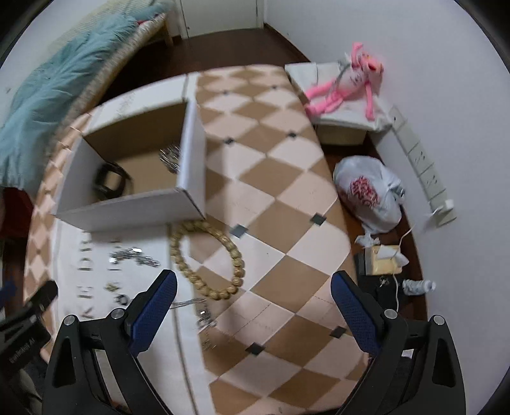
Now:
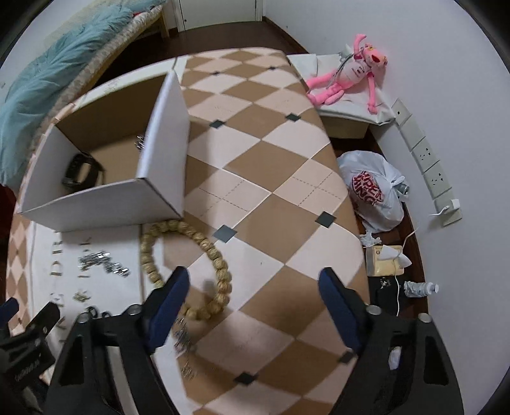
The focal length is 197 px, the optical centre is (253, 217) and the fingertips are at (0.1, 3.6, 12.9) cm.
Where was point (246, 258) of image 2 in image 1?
[255, 250]
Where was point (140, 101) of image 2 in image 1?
[163, 121]
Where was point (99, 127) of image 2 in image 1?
[124, 141]
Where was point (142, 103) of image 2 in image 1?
[165, 123]
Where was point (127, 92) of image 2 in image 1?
[153, 114]
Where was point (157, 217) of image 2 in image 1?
[184, 218]
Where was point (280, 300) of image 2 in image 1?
[283, 283]
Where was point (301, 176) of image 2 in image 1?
[299, 185]
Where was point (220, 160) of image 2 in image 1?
[233, 172]
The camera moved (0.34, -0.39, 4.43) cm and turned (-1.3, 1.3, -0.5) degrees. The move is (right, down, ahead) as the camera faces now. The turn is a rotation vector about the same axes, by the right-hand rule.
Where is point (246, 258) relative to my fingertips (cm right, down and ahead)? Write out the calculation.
Same point in image 1: (255, 250)
Lens distortion: small
Without the rotation = (255, 250) rotated by (1.3, -1.3, 0.5) degrees = (250, 245)
Shift in y = 245 - 258 = -13 px
Pixels from centre = 245 - 217 = 28 px
Depth = (focal length * move down - pixels from centre * move ahead) / shift = (197 * (-0.39) - 28 * 4.43) / (-13) = (-76.83 - 124.04) / (-13) = -200.87 / (-13) = 15.5 cm
Right of the camera = (x - centre x) * depth / focal length = (246 - 253) * 15.5 / 197 = -0.6 cm
Down from the camera = (y - centre y) * depth / focal length = (258 - 217) * 15.5 / 197 = 3.2 cm
From the fingertips = (right, down, depth) - fingertips = (-0.6, 3.2, 15.5) - (0.1, 3.6, 12.9) = (-0.7, -0.4, 2.6) cm
Between the fingers? no
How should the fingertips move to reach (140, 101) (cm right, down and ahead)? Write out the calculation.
Same point in image 1: (163, 121)
Lens distortion: too large to triangulate
Estimated depth ≈ 14.9 cm
Right of the camera ≈ -11.5 cm
Down from the camera ≈ -11.7 cm
From the fingertips = (right, down, depth) - fingertips = (-11.5, -11.7, 14.9) - (0.1, 3.6, 12.9) = (-11.6, -15.3, 2.0) cm
Between the fingers? no
